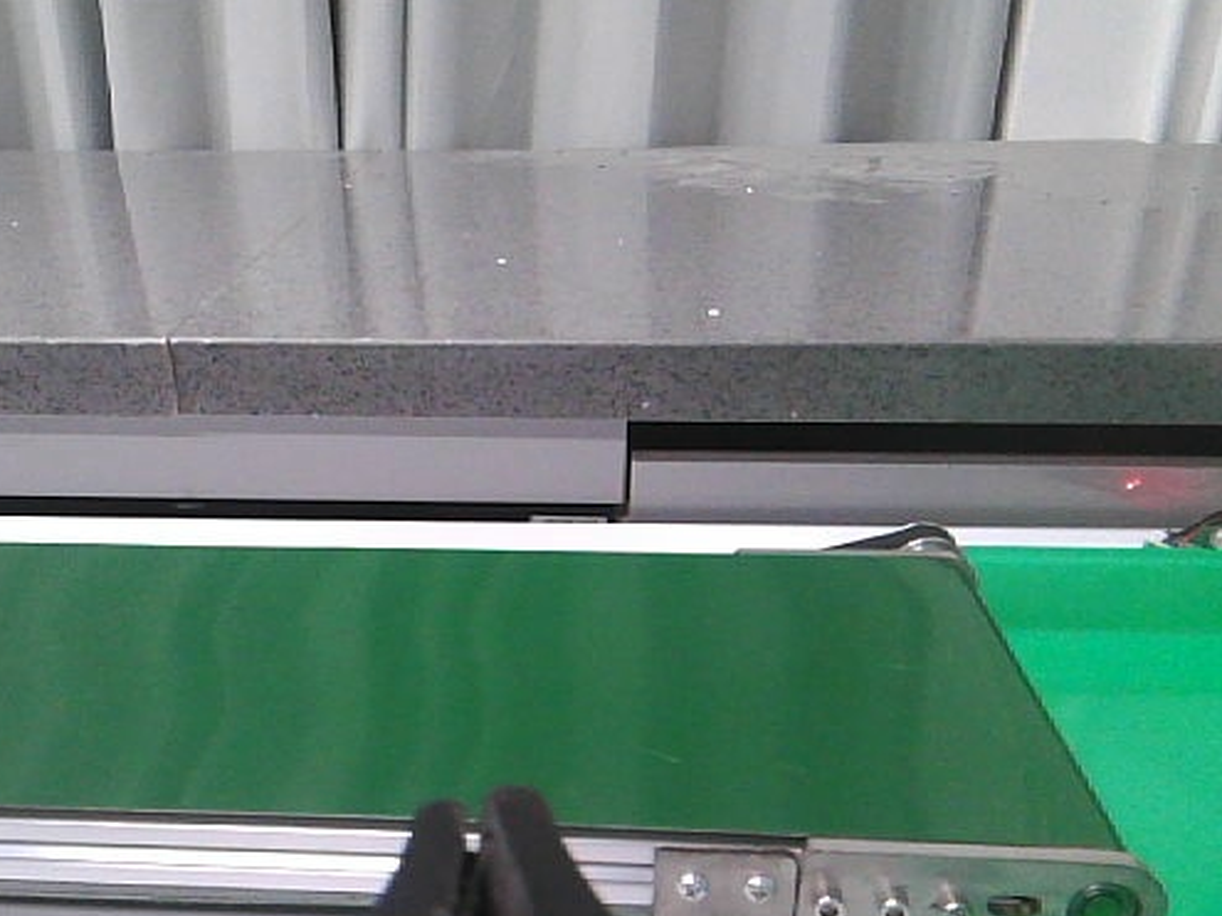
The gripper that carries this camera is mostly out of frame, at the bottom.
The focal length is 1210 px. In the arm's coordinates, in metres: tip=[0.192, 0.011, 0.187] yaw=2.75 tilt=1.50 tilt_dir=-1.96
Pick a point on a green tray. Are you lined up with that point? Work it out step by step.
Green tray: pixel (1141, 739)
Going straight down, the gripper lands: below the picture
Gap right in the picture: about 0.235 m
Gap up in the picture: about 0.281 m
Picture right, in the arm's axes = (cos(yaw), sin(yaw)) = (cos(2.75), sin(2.75)) = (-0.924, 0.382)
Picture up, in the arm's axes = (-sin(yaw), cos(yaw)) = (-0.382, -0.924)
Move = gap right * picture right + gap up * picture up = 0.235 * (-0.924, 0.382) + 0.281 * (-0.382, -0.924) = (-0.324, -0.170) m
New position = tip + move = (0.192, 0.011) + (-0.324, -0.170) = (-0.132, -0.159) m
Distance to move = sqrt((-0.324)^2 + (-0.170)^2) = 0.366 m
Lined up (within 0.02 m)? 0.366 >= 0.02, so no
